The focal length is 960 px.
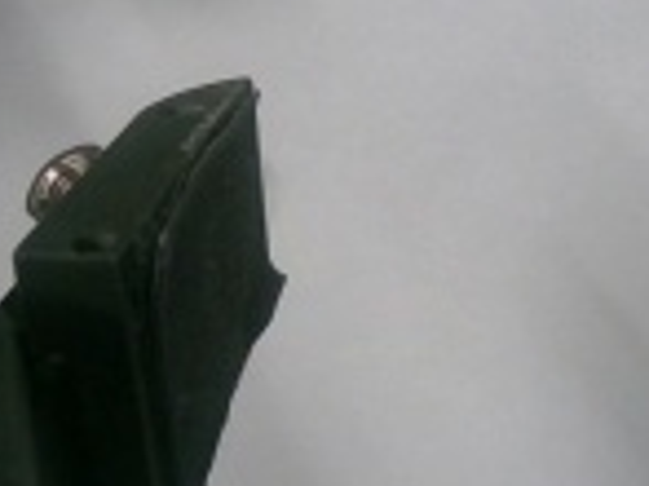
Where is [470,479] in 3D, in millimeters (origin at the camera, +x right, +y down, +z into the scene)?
(25, 40, 163)

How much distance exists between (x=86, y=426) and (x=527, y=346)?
10.9 centimetres

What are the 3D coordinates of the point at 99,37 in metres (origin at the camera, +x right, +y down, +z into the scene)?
(-0.058, -0.055, 0.262)

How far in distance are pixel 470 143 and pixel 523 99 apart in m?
0.015

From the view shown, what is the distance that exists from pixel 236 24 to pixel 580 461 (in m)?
0.142

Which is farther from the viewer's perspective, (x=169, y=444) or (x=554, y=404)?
(x=554, y=404)

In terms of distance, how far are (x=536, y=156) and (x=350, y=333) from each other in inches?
2.00

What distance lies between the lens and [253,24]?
0.242 meters

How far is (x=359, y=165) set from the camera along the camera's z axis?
0.679 feet

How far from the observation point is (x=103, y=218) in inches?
3.02

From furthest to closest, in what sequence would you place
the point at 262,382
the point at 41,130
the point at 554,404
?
the point at 41,130
the point at 262,382
the point at 554,404

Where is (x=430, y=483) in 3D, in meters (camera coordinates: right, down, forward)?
(0.019, 0.041, 0.166)

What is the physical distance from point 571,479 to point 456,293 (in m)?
0.042

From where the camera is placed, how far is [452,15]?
0.218 meters

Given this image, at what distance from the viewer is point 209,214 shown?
3.35 inches

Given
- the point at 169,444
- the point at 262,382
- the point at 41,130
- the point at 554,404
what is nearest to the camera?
the point at 169,444

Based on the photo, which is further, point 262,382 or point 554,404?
point 262,382

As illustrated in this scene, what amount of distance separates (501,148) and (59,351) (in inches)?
5.32

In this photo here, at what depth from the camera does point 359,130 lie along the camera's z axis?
0.694ft

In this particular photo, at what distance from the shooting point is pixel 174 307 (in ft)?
0.255

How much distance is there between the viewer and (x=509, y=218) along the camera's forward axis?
186 mm

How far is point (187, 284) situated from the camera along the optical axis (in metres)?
0.081
